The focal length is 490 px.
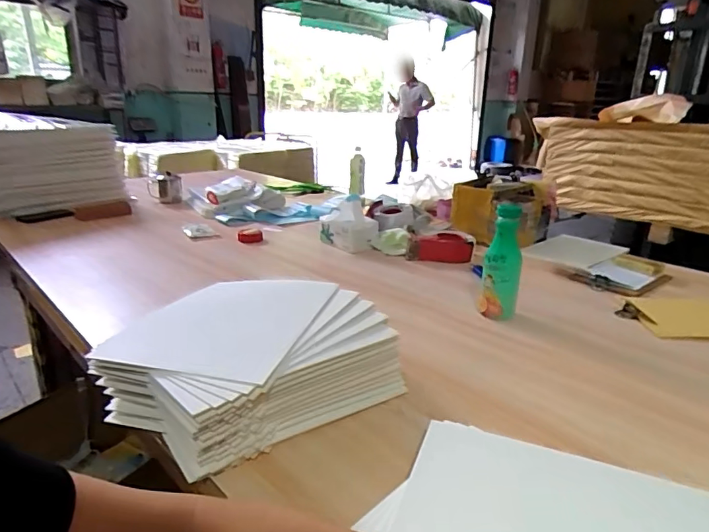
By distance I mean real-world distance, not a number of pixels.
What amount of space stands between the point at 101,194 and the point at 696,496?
1.723 m

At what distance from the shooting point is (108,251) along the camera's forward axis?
121.6 centimetres

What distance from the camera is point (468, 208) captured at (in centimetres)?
134.2

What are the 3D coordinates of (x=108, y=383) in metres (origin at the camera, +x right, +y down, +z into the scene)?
(-0.281, 0.134, 0.560)

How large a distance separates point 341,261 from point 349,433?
0.633m

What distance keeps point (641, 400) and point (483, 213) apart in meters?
0.745

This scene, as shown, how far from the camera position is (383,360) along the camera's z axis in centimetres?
63.8

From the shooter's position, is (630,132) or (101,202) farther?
(630,132)

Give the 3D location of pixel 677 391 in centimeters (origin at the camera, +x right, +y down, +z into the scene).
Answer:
(44.7, 17.4, 67.6)

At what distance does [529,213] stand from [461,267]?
10.03 inches

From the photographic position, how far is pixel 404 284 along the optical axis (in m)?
1.071

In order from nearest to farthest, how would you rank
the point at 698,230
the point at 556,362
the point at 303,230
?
the point at 556,362, the point at 303,230, the point at 698,230

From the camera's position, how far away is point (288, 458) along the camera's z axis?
540mm

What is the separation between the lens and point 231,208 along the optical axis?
1572mm

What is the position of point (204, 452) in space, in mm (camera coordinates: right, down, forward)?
(-149, 186, 489)

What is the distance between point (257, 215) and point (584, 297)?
97.8cm

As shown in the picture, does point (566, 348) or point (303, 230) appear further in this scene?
point (303, 230)

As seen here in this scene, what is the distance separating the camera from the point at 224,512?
33.7 cm

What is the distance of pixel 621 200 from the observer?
2.221 m

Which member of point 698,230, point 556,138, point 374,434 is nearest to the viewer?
point 374,434

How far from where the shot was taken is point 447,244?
1197 millimetres

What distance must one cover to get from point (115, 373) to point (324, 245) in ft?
2.636

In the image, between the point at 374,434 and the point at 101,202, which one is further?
the point at 101,202
